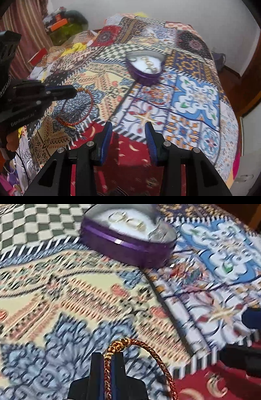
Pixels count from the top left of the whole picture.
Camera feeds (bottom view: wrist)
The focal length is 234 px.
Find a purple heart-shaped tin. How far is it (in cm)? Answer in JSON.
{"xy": [127, 238], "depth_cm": 21.4}
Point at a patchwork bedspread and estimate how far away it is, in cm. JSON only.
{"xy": [39, 291], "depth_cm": 20.5}
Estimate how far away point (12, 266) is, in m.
0.220
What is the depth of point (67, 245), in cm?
23.4
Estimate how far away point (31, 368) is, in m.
0.157
